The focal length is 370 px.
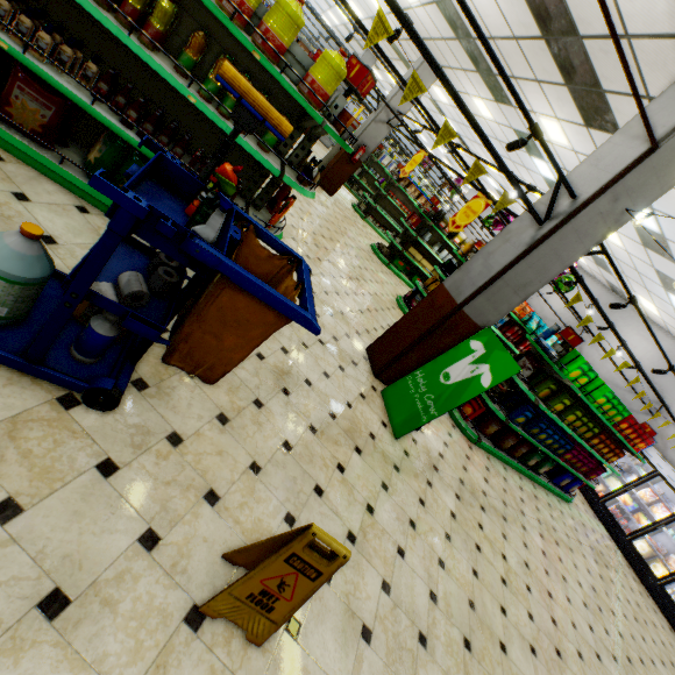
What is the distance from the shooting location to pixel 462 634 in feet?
10.4

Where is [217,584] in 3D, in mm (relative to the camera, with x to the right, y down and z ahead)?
(-648, 1341, 2048)

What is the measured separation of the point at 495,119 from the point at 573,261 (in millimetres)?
7920

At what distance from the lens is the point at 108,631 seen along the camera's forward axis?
5.33 feet

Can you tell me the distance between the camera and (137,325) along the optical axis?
1914 millimetres

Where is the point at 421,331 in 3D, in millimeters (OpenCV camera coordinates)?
(1177, -85, 5120)

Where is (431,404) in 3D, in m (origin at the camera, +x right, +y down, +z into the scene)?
(1.17, 0.83, 4.59)

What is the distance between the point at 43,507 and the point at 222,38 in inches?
146

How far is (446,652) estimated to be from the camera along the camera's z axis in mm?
2901

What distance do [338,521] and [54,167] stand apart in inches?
148

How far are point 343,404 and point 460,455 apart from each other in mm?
2657

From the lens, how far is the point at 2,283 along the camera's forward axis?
1.87 m

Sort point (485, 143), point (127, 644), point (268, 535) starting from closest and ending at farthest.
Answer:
point (127, 644)
point (268, 535)
point (485, 143)

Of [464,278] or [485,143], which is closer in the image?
[485,143]

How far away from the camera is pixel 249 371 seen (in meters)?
3.45

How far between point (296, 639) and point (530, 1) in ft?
26.1

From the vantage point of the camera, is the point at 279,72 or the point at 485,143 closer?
the point at 279,72

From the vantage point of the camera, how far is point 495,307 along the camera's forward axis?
489 cm

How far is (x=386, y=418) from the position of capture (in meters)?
4.84

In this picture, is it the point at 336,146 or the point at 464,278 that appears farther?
the point at 336,146

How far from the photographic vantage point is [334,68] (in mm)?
3142

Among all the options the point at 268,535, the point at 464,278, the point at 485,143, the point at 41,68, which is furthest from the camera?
the point at 464,278

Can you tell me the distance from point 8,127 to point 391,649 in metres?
4.89
